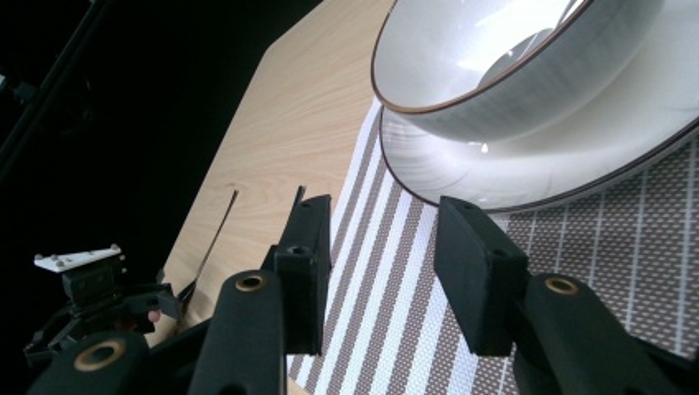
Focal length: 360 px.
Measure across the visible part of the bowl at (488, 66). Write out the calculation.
True size ≈ 9.9 cm
Opposite edges: (371, 71), (619, 71)
Size in the image = 619 - 371 = 248 px
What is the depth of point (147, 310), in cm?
41.9
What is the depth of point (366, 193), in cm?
26.8
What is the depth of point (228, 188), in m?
0.557
